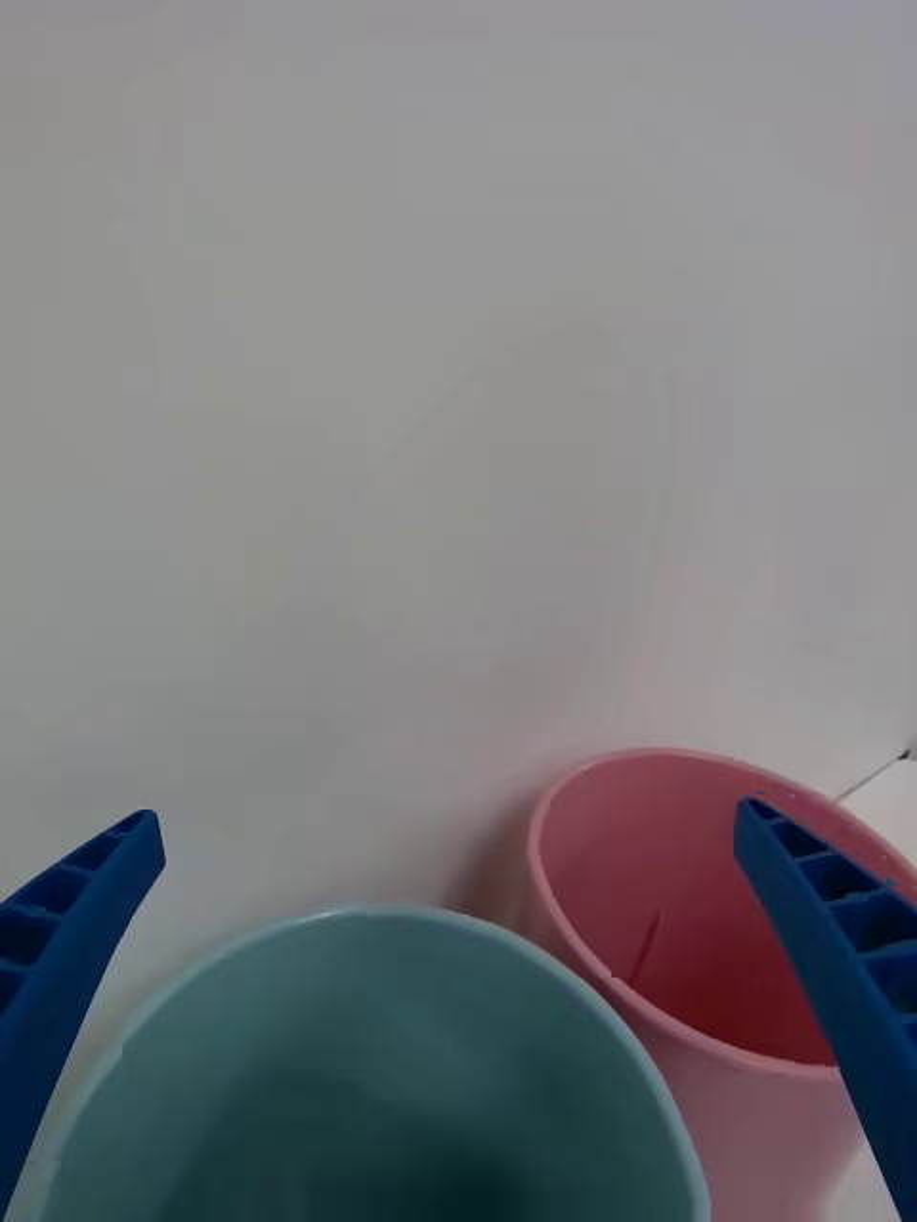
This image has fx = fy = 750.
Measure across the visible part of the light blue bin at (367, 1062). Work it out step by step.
Physical size ≈ 15.6 cm
Opposite edges: (102, 1065), (652, 1065)
Apparent size = 652 - 102 = 550 px
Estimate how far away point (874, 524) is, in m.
0.487
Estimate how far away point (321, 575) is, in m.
0.235
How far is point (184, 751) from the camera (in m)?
0.229
